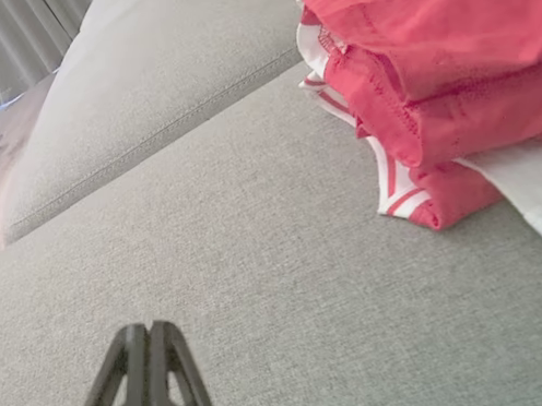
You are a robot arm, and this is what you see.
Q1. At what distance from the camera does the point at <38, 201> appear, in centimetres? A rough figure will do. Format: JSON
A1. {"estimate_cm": 67}

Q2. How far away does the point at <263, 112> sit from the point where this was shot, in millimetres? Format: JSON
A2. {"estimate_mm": 419}

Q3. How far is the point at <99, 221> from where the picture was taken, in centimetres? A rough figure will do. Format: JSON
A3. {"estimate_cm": 41}

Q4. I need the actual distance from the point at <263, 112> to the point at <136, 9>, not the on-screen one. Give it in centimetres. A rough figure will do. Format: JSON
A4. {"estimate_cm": 83}

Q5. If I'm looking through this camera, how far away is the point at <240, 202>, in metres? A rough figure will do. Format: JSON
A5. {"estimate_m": 0.32}

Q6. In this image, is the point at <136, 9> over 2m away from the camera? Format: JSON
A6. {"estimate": false}

